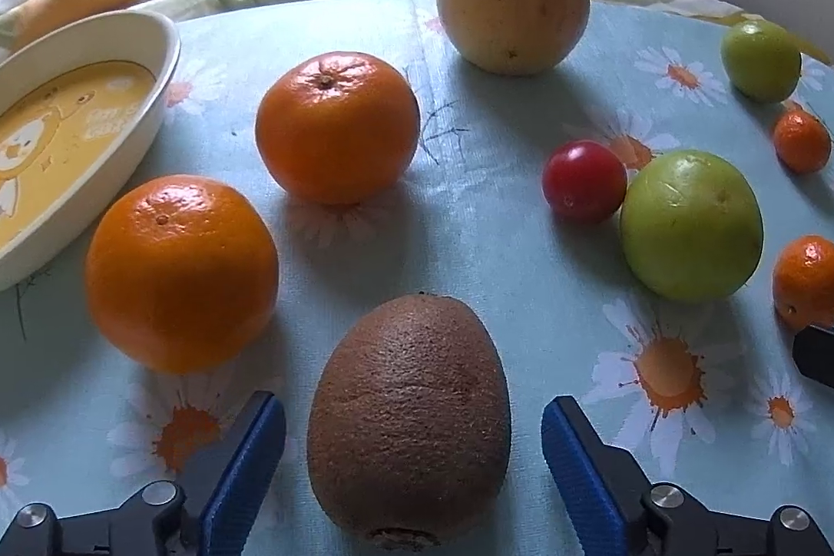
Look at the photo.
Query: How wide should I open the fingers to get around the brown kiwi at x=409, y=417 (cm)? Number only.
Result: 4.7
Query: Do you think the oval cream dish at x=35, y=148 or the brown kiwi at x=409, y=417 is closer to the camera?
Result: brown kiwi
